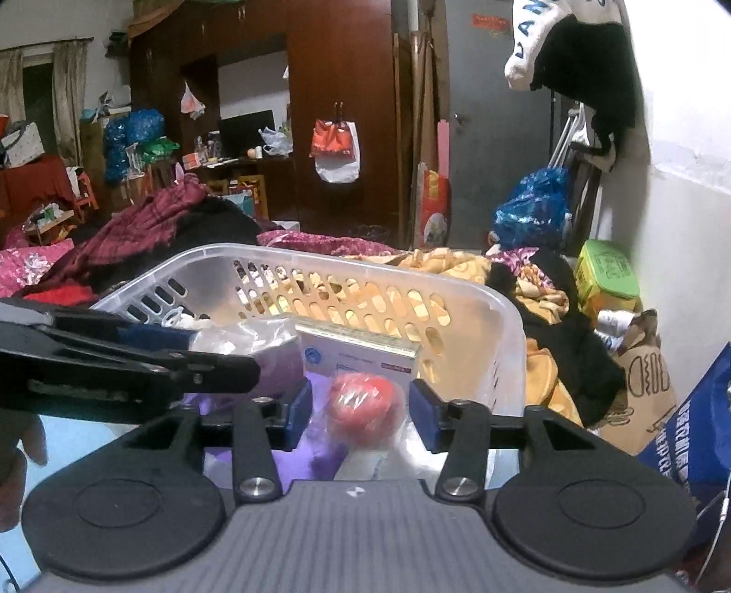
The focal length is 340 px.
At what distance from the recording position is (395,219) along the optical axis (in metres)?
2.385

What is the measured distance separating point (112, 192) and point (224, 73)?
158.0 centimetres

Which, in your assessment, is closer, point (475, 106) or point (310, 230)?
point (475, 106)

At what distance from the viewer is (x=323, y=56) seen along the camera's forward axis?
1.967 meters

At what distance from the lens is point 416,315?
0.254 meters

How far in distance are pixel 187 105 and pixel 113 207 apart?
119.8 centimetres

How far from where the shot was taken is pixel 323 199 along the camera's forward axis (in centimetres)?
246.5

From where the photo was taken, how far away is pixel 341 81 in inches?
79.75

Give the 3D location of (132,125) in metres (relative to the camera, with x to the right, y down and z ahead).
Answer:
(-2.052, -1.533, 2.270)

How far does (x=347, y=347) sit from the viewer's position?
0.252 meters

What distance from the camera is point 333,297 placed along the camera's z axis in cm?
27.7

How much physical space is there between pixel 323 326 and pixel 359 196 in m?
2.239

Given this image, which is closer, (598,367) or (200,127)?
(598,367)

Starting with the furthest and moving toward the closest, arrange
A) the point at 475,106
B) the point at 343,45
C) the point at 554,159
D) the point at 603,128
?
the point at 475,106 > the point at 343,45 > the point at 554,159 > the point at 603,128

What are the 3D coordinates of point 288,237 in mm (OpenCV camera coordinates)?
(-284, -220, 1241)

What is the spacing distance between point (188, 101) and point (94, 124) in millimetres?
1109

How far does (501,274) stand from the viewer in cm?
102.1

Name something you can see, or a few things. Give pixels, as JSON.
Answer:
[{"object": "clear plastic basket", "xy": [457, 290]}, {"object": "blue bag", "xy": [697, 434]}]
